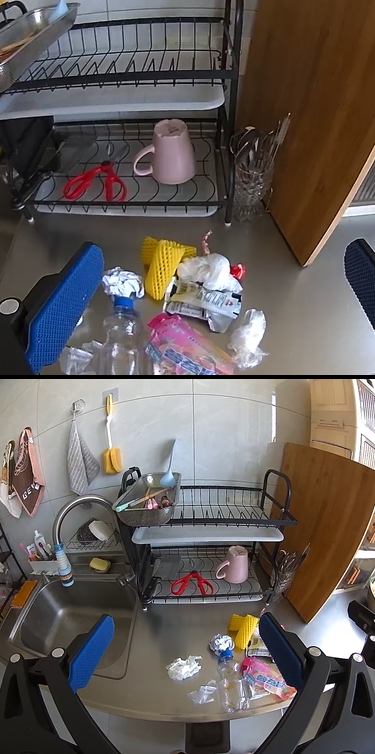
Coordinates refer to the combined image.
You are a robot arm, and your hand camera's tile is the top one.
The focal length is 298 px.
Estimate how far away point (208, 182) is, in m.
0.576
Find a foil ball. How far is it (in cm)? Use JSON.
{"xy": [124, 283], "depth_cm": 40.0}
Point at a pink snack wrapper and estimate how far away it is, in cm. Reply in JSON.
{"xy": [196, 364], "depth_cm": 31.7}
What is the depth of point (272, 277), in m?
0.469
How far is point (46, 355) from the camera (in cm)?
6.2
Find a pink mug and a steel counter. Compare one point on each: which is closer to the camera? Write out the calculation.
Pink mug: pixel (169, 153), depth ≈ 52.8 cm
Steel counter: pixel (319, 328), depth ≈ 39.7 cm
Depths: 39.7 < 52.8
Answer: steel counter
